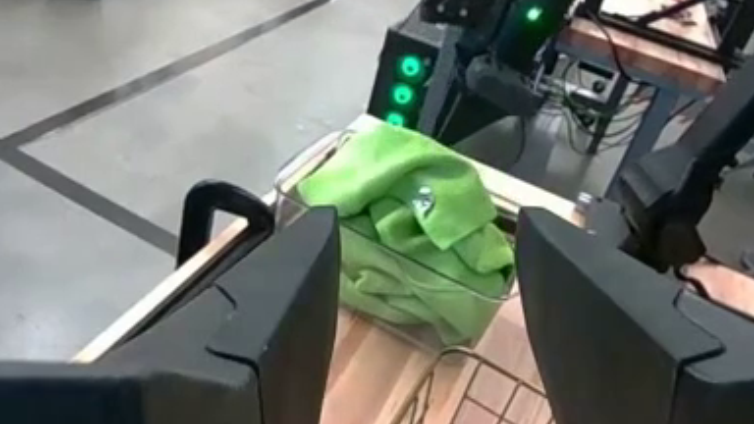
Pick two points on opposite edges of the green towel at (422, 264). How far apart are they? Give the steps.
Physical size ≈ 22.6 cm
Endpoints: (369, 131), (453, 342)
Apparent size = sqrt((453 - 369)^2 + (342 - 131)^2) = 227 px
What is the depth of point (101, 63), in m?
2.609
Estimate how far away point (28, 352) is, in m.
1.426
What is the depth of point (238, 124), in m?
2.470
